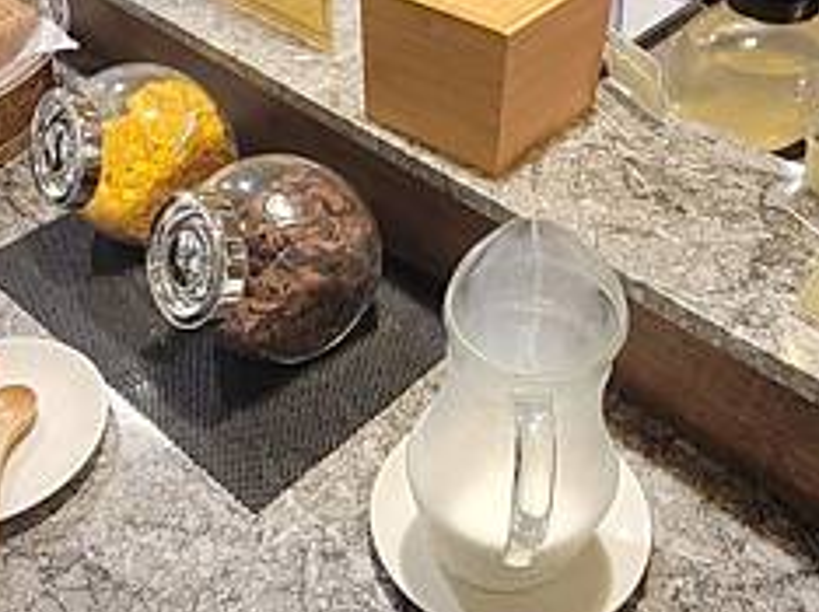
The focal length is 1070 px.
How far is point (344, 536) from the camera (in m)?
0.663
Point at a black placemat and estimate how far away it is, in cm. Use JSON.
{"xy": [211, 379], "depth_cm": 75.4}
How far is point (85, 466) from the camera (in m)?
0.701
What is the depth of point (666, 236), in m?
0.652
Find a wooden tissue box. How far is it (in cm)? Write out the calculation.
Pixel: (484, 50)
Edge pixels: (362, 64), (607, 33)
Apparent size = √((607 − 362)² + (64 − 33)²) = 247 px
True size ≈ 15.7 cm
Depth = focal length × true size ÷ apparent size = 1070 × 15.7 ÷ 247 = 68.0 cm
